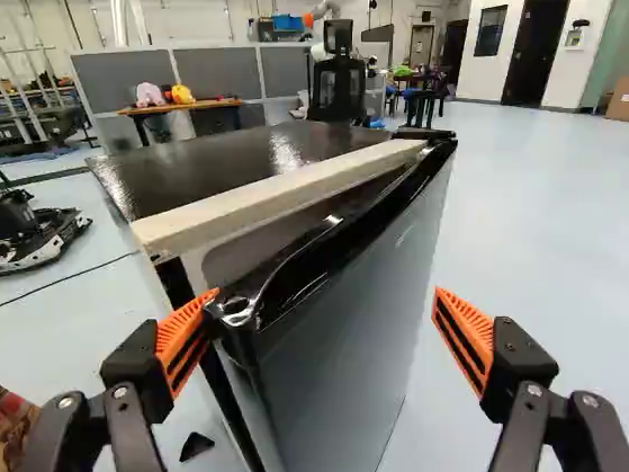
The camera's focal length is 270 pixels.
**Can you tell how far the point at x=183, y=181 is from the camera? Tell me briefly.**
Around 0.32 meters.

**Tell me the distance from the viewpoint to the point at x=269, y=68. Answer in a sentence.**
Its depth is about 2.86 meters.

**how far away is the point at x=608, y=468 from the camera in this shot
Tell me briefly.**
Close to 0.07 meters.

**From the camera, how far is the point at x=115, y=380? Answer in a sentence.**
That's 0.11 meters.

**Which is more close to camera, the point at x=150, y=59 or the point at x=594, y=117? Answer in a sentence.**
The point at x=150, y=59 is nearer.

